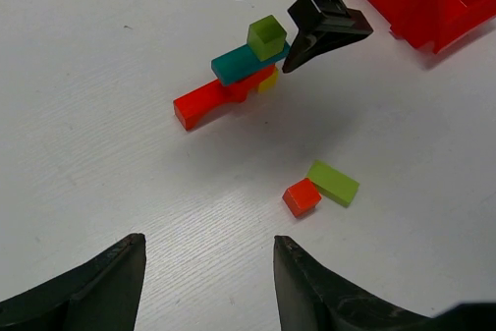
Q: With y growing downward, would a filter keeping objects whose y is greater than the y of the small red cube at (302, 197) keep the yellow block at (268, 81)?
A: no
Q: A graduated filter darkens the photo progressively toward its top edge. Which of the small red cube at (302, 197) or the yellow block at (268, 81) gets darkened more?
A: the yellow block
